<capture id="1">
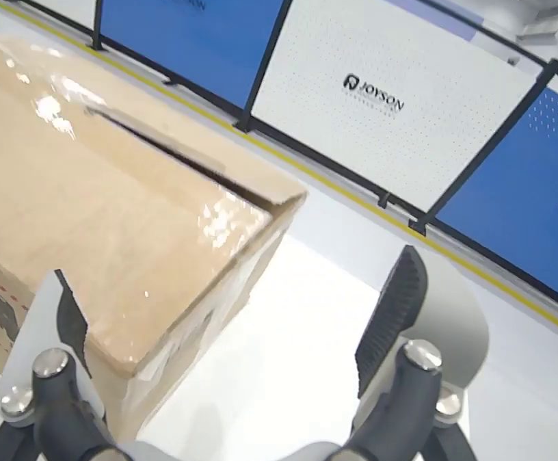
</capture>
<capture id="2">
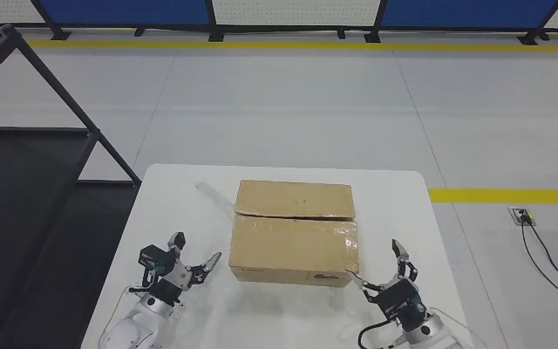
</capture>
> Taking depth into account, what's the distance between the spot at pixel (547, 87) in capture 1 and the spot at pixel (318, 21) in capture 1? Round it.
1.4 meters.
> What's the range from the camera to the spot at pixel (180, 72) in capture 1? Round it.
2.5 meters.
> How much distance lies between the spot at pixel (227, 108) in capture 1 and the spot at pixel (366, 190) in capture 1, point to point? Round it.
1.2 meters.
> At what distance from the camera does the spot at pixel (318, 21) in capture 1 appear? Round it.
2.1 meters.
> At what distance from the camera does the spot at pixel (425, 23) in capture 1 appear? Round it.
1.9 meters.
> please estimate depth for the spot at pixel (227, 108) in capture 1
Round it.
2.5 meters.
